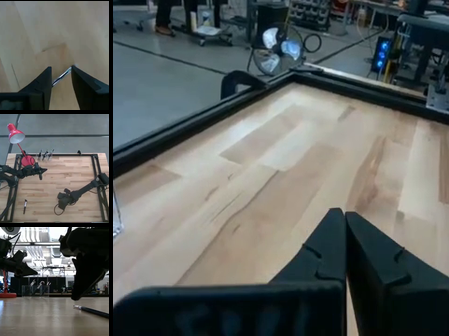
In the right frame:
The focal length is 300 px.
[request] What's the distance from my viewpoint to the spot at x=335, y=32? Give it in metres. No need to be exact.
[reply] Approximately 5.23m
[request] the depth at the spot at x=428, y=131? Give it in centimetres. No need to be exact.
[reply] Approximately 51cm
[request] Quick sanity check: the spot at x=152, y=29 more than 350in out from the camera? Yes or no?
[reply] No
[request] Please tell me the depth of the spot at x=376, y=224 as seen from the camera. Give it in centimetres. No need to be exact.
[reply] Approximately 30cm
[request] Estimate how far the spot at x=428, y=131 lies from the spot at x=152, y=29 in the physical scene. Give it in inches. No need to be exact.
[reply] Approximately 182in
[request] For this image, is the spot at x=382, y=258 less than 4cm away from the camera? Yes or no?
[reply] No
